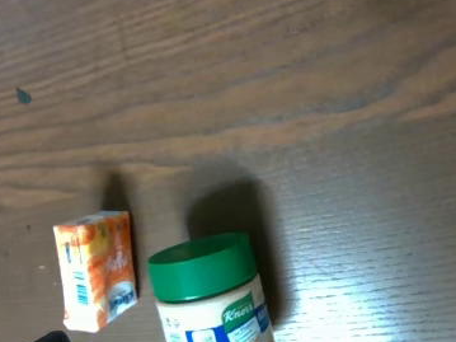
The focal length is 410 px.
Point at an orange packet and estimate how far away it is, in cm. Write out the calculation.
Position in the image: (93, 239)
Edge pixels: (61, 275), (132, 267)
Size in pixels = √((132 − 61)² + (275 − 267)²) = 71 px
True size ≈ 4.8 cm
Depth = focal length × true size / size in pixels = 410 × 4.8 / 71 = 27.7 cm
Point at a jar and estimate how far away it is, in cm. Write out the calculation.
Position in the image: (203, 272)
Edge pixels: (163, 326), (264, 301)
Size in pixels = √((264 − 163)² + (326 − 301)²) = 104 px
True size ≈ 6.1 cm
Depth = focal length × true size / size in pixels = 410 × 6.1 / 104 = 24.0 cm
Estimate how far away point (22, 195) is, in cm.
33.4
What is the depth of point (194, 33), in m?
0.267
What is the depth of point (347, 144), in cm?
25.4
